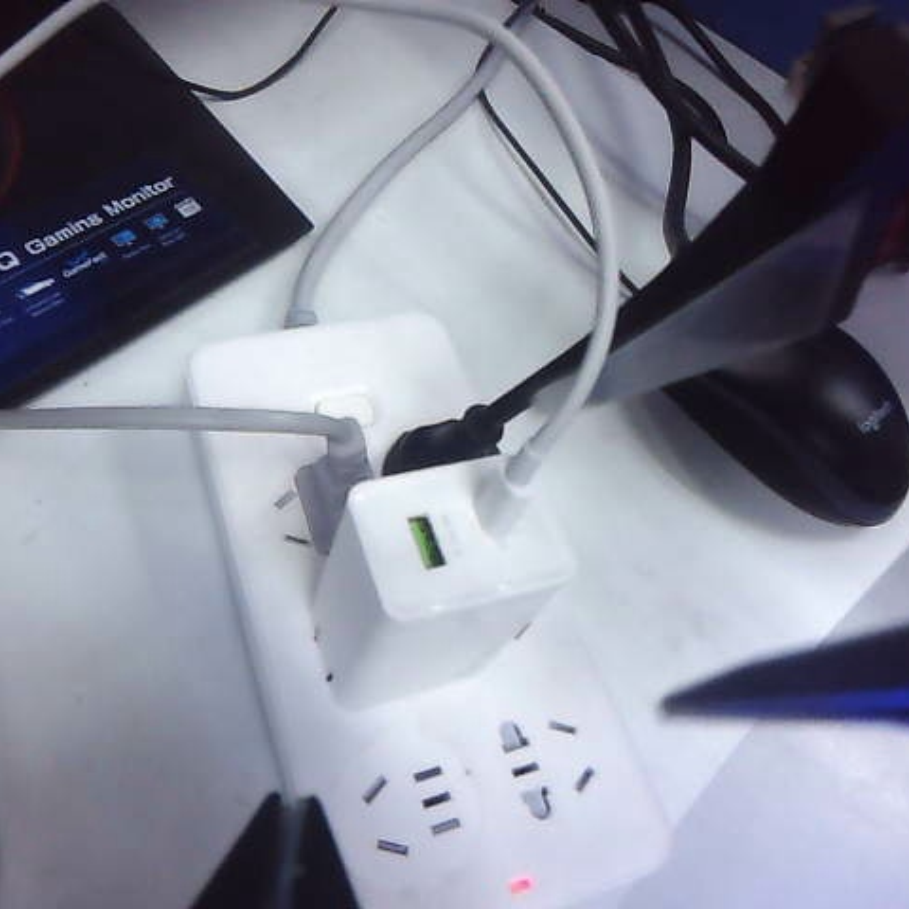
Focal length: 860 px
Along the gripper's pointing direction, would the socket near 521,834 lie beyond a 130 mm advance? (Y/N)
N.

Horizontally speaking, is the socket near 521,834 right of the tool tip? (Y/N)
Y.

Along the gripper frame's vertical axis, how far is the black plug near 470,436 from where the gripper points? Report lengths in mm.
The up/down move of the end effector in its own frame that lines it up with the black plug near 470,436 is 23 mm down.

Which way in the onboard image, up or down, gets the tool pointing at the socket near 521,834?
In the wrist camera frame, the gripper points at the socket near 521,834 by going down.

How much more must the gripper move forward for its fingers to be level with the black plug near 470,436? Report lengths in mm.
Along the tool axis, the black plug near 470,436 sits beyond the tool tip by 131 mm.

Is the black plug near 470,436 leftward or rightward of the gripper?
In the photo, the black plug near 470,436 is found to the right of the gripper.

